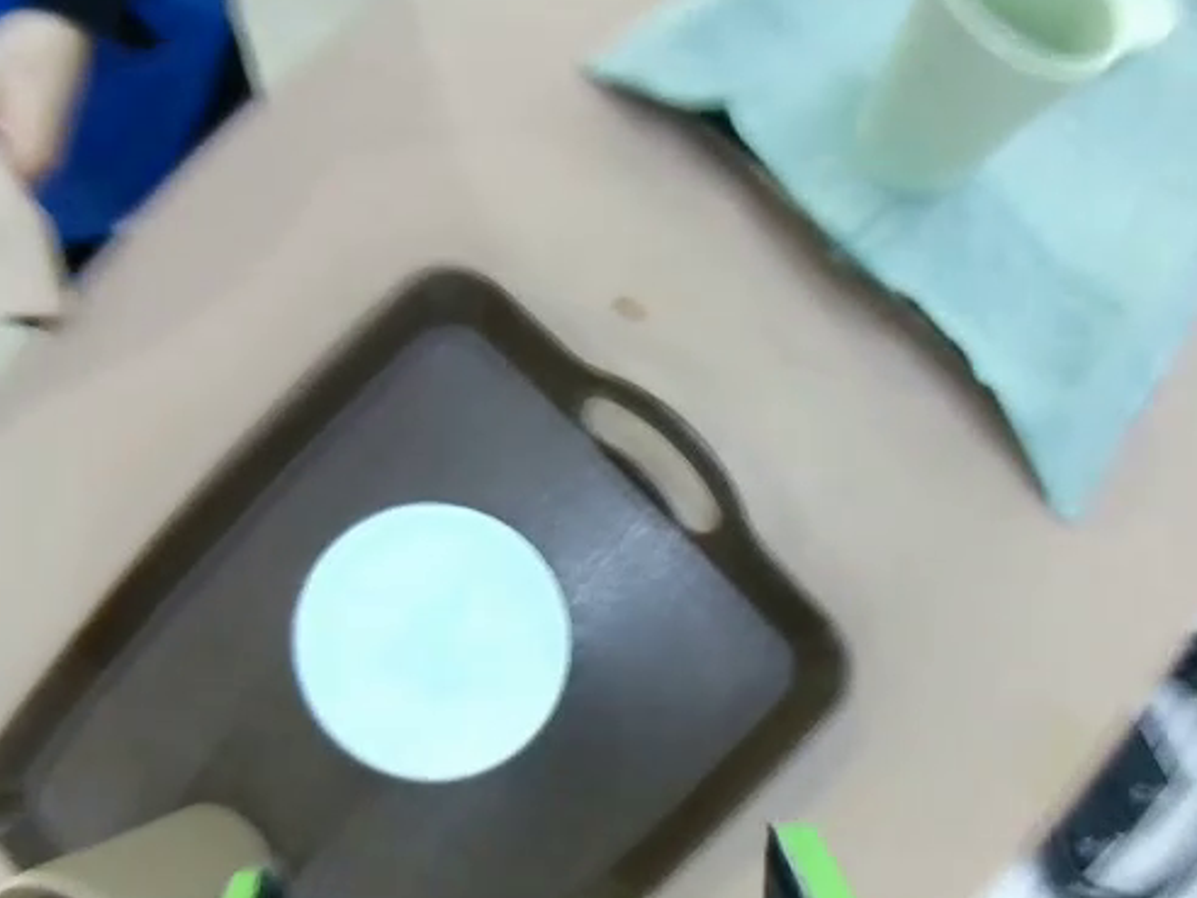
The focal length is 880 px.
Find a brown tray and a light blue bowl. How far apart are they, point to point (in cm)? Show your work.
Brown tray: at (709, 694), depth: about 42.0 cm
Light blue bowl: at (431, 641), depth: about 36.1 cm
Difference in the image plane: about 12.6 cm
Depth difference = 42.0 - 36.1 = 5.9 cm
Total distance = sqrt(difference in the image plane^2 + depth difference^2) = sqrt(12.6^2 + 5.9^2) = 13.9 cm
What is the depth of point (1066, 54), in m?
0.318
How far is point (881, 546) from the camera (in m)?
0.429
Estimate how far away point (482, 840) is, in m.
0.413
